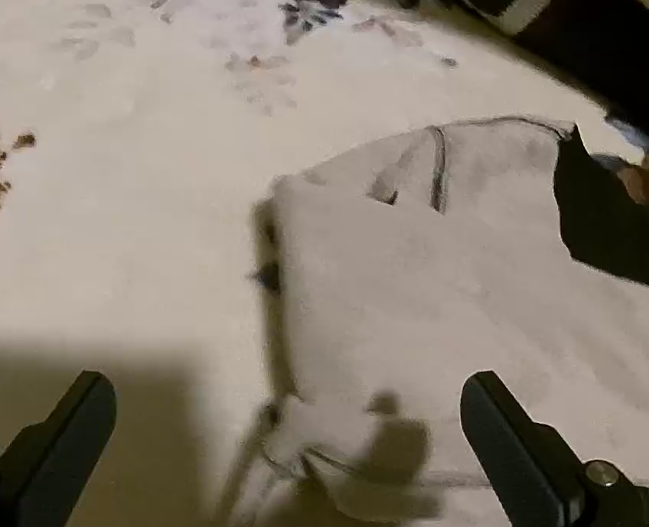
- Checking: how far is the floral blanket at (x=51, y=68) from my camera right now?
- 0.222 meters
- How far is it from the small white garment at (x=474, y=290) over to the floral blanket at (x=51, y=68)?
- 0.255 meters
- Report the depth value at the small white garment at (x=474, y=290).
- 0.188 meters
